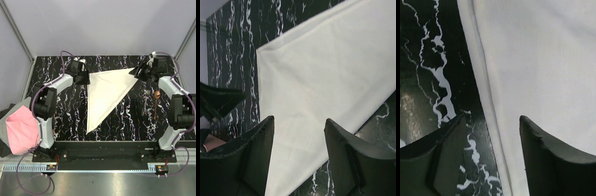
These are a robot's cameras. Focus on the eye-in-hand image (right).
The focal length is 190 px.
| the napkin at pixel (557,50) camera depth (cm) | 19.9 |
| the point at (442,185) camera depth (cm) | 8.2 |
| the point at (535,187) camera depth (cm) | 9.2 |
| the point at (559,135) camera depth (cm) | 22.0 |
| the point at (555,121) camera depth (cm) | 21.5 |
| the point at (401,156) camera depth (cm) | 6.7 |
